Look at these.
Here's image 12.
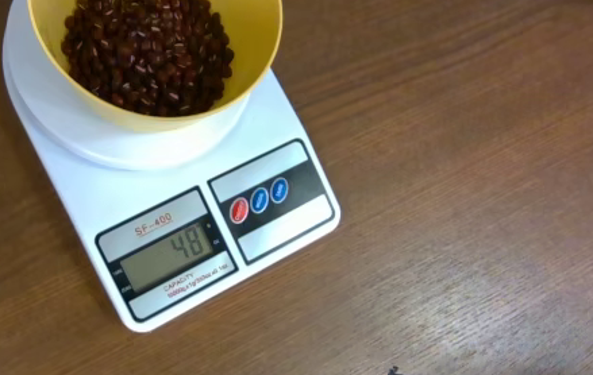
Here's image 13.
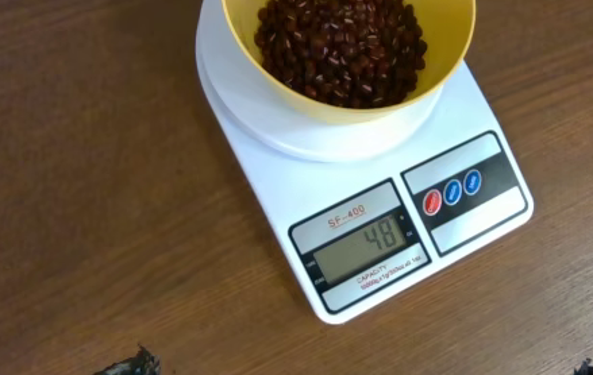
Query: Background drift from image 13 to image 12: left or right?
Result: Left
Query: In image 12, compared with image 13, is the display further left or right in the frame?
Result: Left
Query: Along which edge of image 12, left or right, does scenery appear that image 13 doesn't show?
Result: Right
